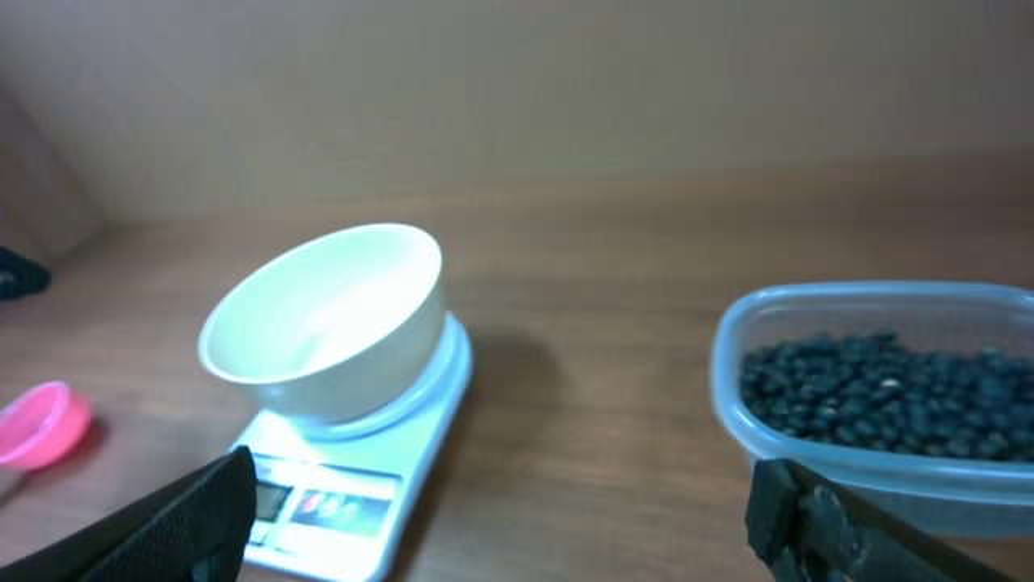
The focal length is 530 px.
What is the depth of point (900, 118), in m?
0.485
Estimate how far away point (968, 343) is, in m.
0.270
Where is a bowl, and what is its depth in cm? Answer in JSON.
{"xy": [320, 332], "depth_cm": 41.8}
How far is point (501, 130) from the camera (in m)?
0.611
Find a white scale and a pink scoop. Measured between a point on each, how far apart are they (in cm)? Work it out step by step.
White scale: at (343, 477), depth: about 32.8 cm
Pink scoop: at (44, 421), depth: about 45.0 cm
Difference in the image plane: about 30.0 cm
Depth difference = 45.0 - 32.8 = 12.2 cm
Total distance = sqrt(difference in the image plane^2 + depth difference^2) = sqrt(30.0^2 + 12.2^2) = 32.4 cm
